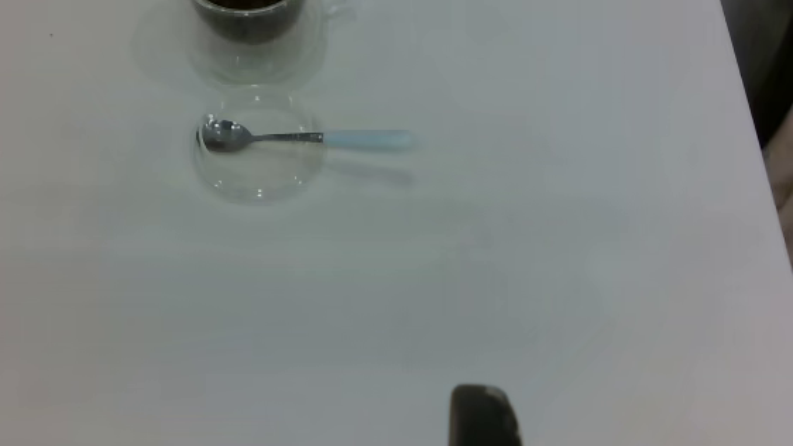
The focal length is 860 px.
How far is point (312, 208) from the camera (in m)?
0.549
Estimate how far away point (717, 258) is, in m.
0.530
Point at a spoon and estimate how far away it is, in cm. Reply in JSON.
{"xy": [223, 136], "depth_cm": 56.7}
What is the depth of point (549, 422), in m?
0.476
